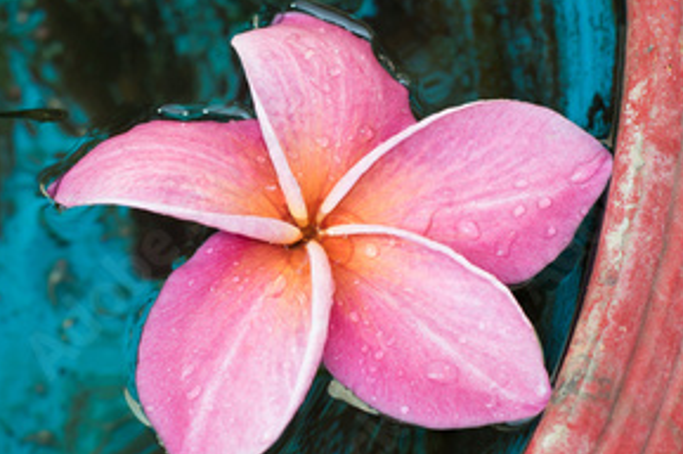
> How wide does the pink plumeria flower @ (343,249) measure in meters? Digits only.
0.061
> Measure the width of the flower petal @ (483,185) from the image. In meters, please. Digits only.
0.023
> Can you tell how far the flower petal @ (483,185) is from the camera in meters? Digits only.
0.150
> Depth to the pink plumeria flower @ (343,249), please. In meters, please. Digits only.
0.151
